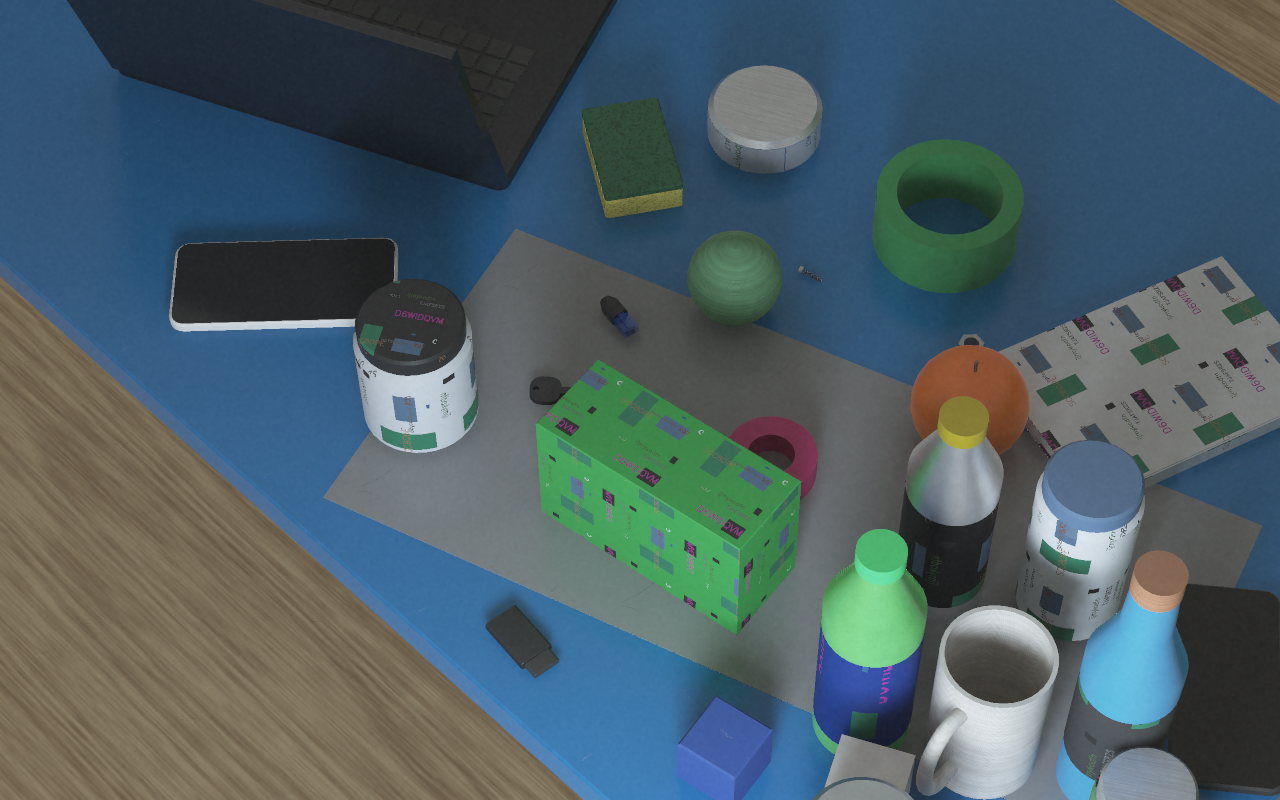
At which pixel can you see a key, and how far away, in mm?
(546, 390), 1772 mm

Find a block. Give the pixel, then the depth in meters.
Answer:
(724, 751), 1.559 meters

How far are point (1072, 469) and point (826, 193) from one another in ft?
1.30

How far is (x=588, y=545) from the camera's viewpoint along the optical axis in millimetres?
1700

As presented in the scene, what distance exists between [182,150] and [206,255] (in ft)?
0.37

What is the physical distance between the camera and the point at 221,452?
174.8cm

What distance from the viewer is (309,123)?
1.91 m

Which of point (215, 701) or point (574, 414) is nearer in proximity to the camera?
point (574, 414)

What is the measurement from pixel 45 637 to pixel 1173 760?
5.214 feet

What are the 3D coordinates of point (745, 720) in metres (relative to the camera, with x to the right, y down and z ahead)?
(0.065, 0.198, 1.571)

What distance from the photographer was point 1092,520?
1540 millimetres

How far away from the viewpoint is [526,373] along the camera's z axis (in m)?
1.79

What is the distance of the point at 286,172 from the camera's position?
1.90 m

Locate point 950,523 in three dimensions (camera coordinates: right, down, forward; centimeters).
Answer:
(19.1, 7.6, 157.2)

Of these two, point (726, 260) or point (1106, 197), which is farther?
point (1106, 197)

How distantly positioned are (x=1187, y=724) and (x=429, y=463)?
1.745 ft

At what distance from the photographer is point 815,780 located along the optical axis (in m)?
1.59

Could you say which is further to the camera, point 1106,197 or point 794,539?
point 1106,197

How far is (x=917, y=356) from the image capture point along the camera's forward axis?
179.2cm
